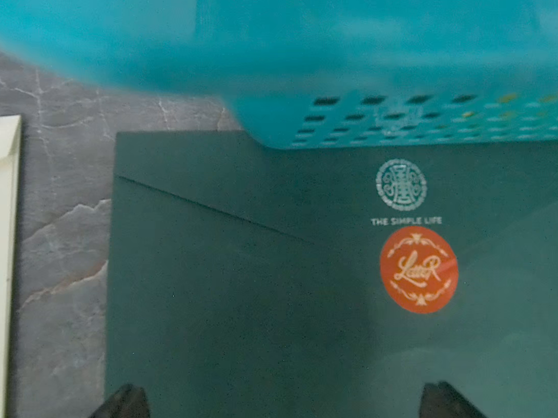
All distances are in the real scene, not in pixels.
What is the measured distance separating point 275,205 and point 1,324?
100mm

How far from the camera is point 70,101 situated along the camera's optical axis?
135 mm

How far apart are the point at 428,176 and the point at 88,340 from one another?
0.451 ft

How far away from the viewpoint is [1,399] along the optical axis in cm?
11.2

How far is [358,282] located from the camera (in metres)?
0.128

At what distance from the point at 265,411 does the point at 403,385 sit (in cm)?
4.9

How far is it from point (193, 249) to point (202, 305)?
0.74 inches

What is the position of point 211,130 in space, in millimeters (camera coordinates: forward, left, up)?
(136, 26, 29)

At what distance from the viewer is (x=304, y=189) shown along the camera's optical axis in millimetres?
133

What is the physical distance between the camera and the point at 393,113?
9.0cm

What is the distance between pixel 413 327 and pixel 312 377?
0.040m

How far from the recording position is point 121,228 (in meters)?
0.126

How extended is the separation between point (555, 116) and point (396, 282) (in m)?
0.070

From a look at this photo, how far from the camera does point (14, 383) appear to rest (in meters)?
0.114

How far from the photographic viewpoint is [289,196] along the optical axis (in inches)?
5.21

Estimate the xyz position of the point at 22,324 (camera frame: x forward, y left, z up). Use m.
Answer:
(0.118, 0.086, -0.036)

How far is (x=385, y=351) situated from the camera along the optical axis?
123mm

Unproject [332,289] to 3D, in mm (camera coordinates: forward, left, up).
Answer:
(126, -20, -28)
